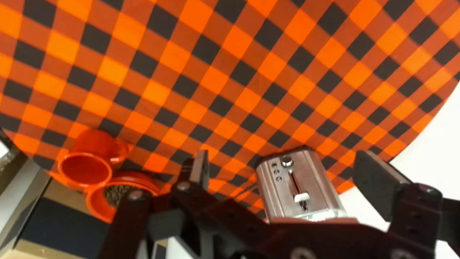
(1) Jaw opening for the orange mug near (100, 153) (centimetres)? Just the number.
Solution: 8.8
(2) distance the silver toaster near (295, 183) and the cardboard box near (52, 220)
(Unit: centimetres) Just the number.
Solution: 82.2
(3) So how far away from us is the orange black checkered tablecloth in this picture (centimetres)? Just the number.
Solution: 49.2
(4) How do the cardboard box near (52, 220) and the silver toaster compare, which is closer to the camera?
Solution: silver toaster
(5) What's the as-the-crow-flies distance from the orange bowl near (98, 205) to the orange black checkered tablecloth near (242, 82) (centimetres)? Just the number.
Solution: 44.1
